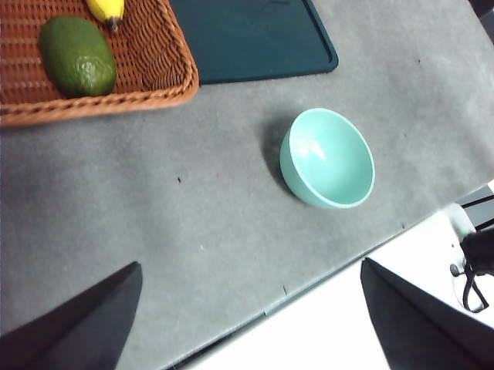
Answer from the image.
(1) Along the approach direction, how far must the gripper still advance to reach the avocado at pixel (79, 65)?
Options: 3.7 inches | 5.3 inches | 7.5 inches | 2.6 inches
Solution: 7.5 inches
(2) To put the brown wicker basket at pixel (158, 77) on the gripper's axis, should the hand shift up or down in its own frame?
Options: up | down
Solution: up
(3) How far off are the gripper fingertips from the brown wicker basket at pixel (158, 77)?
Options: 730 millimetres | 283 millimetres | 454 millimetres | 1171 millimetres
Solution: 283 millimetres
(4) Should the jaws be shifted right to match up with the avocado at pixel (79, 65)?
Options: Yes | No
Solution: No
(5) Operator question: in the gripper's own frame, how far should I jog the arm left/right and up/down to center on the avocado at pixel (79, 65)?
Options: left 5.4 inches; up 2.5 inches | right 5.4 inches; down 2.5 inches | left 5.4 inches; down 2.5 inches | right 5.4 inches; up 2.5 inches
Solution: left 5.4 inches; up 2.5 inches
